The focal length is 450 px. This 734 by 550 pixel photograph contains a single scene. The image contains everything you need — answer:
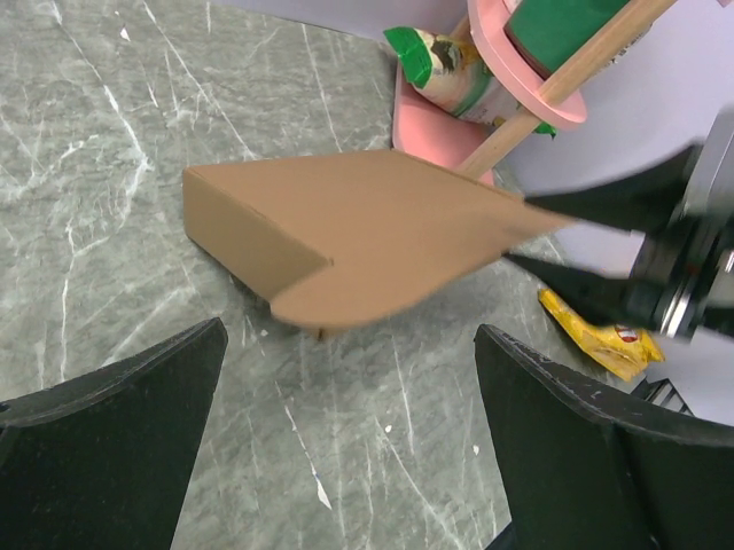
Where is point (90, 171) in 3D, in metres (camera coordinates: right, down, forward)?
(-0.232, -0.090, 0.375)

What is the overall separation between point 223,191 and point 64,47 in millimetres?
254

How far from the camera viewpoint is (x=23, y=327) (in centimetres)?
29.6

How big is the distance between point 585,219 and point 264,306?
10.51 inches

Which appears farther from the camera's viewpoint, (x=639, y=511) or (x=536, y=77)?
(x=536, y=77)

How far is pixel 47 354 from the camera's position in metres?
0.296

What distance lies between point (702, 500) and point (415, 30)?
2.466 ft

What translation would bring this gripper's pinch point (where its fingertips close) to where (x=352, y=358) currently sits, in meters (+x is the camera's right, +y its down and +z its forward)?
(-0.006, 0.058, 0.277)

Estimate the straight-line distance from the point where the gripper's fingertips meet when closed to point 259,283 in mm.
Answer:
191

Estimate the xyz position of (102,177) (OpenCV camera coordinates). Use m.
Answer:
(-0.223, -0.086, 0.378)

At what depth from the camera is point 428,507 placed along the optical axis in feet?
1.287

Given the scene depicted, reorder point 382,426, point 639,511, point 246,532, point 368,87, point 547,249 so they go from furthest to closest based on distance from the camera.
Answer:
point 547,249, point 368,87, point 382,426, point 246,532, point 639,511

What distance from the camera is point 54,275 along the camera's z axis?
32.1cm

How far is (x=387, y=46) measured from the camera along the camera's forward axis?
78.8cm

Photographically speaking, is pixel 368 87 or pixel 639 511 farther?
pixel 368 87

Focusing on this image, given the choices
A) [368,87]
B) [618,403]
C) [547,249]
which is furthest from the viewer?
[547,249]

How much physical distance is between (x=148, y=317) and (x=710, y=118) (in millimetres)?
759

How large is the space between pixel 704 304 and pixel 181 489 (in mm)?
220

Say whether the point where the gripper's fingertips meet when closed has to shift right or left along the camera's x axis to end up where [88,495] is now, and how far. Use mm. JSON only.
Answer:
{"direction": "left", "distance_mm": 43}

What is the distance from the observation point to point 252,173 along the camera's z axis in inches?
14.77

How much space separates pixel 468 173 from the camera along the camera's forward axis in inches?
22.47

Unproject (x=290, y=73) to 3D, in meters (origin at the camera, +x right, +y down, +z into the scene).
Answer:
(-0.099, -0.272, 0.594)

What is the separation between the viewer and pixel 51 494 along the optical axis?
0.227 feet

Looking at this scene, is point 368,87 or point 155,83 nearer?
point 155,83

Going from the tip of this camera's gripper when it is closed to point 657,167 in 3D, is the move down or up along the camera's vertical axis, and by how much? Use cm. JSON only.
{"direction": "up", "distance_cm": 7.5}

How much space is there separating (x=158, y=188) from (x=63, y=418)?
0.373 metres

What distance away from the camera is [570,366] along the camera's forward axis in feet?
2.012
